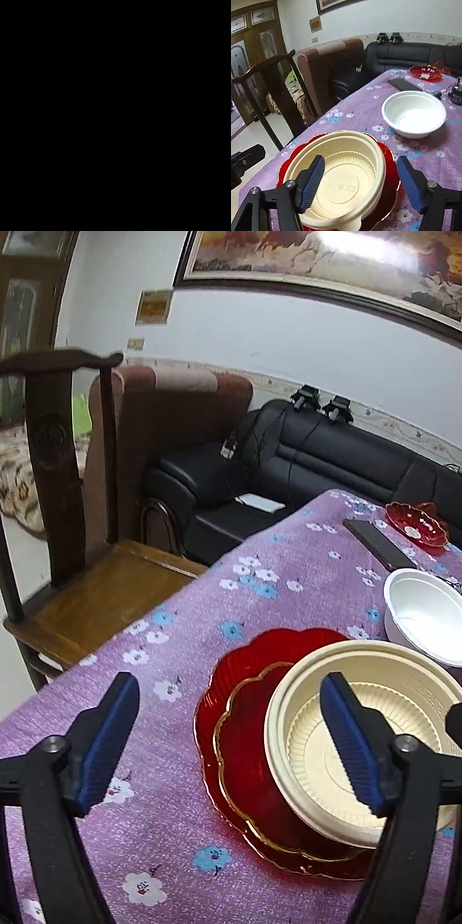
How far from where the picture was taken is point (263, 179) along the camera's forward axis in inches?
9.36

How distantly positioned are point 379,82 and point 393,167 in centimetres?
43.4

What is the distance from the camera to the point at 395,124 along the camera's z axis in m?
0.307

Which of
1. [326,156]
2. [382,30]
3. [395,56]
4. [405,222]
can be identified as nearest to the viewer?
[405,222]

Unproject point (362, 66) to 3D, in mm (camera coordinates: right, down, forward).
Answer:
(186, -624, 1601)

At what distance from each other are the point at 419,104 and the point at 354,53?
155.3cm

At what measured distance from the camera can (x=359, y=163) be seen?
192 millimetres

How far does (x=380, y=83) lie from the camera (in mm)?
537

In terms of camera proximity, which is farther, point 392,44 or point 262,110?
point 262,110

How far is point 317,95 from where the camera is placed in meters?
1.392

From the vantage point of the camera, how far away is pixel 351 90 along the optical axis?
132.4 cm

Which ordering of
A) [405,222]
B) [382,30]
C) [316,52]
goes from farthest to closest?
[382,30] > [316,52] > [405,222]

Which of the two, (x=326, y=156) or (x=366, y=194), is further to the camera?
(x=326, y=156)

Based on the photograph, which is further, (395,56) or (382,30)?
(382,30)

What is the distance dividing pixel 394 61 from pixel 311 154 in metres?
1.478

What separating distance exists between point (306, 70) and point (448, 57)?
147.9 cm

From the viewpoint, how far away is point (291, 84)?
2.253 m

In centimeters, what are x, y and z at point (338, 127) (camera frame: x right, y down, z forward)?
(-2.1, 3.2, 34.1)

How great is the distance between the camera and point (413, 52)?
120.5 centimetres

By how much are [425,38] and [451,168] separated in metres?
1.638

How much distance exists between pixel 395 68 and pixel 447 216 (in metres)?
1.495

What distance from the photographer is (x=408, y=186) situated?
0.077 m

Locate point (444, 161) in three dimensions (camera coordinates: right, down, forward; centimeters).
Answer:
(19.1, 8.9, 19.5)
